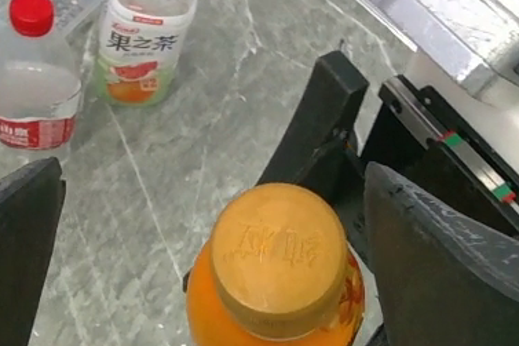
The scene depth at the cap at column 276, row 239 is 16.8 centimetres.
The cap at column 276, row 239 is approximately 3.8 centimetres in width.
distance from the cap at column 276, row 239 to the white-labelled bottle at column 33, row 72 is roughly 35.9 centimetres
